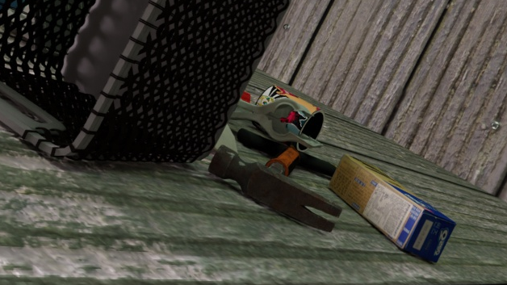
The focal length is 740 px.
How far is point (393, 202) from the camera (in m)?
0.930
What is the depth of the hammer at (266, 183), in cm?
88.7
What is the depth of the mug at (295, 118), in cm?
130.1
